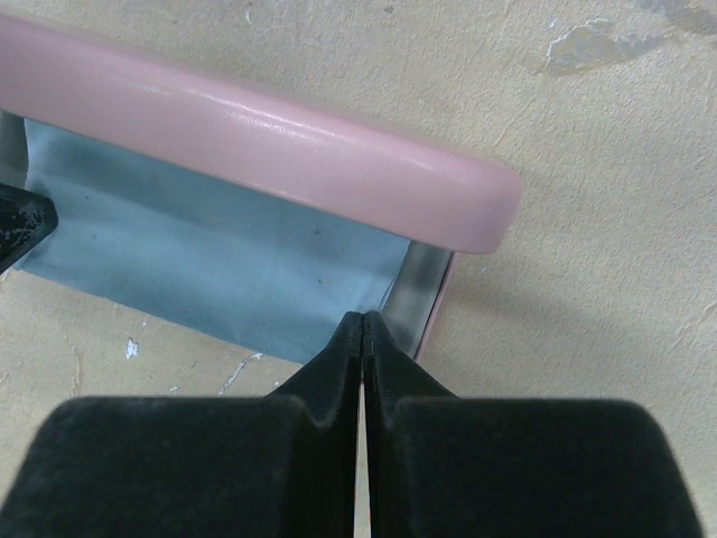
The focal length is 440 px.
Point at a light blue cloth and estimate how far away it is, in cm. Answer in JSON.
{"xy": [260, 271], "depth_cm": 15.9}
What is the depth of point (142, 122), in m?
0.073
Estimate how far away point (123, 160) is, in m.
0.152
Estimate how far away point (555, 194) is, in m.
0.144
